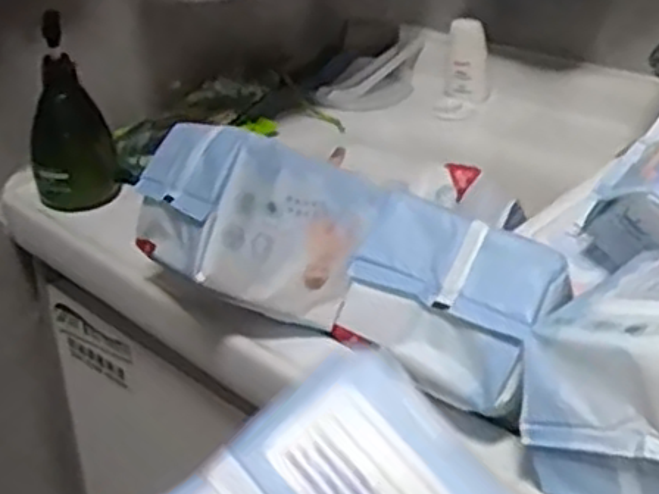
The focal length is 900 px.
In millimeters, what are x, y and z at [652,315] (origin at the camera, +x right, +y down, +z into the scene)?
(147, 31, 416)

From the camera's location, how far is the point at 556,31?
0.891 m

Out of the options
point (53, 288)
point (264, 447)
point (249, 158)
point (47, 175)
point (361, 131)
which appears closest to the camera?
point (264, 447)

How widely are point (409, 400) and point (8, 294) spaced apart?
1.944 ft

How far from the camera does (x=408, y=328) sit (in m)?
0.471

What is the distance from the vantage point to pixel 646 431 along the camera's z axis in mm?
398

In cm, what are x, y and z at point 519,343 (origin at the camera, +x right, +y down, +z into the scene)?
(9.2, 4.7, 44.2)

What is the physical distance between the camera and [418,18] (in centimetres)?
102.6

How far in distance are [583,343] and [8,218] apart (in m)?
0.515

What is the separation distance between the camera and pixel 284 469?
262 mm

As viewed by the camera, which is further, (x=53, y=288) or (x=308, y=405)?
(x=53, y=288)

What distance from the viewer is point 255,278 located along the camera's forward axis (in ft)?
1.709

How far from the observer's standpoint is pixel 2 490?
33.46 inches

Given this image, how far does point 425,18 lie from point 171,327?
0.567 metres

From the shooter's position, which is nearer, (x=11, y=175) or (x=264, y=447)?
(x=264, y=447)

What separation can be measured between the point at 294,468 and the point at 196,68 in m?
0.666

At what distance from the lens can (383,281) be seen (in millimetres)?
481

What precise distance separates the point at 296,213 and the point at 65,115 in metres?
0.272

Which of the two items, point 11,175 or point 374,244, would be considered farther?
point 11,175

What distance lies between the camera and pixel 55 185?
702mm

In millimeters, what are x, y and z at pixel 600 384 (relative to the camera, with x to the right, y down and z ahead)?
(121, 62, 409)

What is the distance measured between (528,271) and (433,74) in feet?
1.758

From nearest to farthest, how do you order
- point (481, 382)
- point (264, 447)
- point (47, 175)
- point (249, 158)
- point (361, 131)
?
1. point (264, 447)
2. point (481, 382)
3. point (249, 158)
4. point (47, 175)
5. point (361, 131)
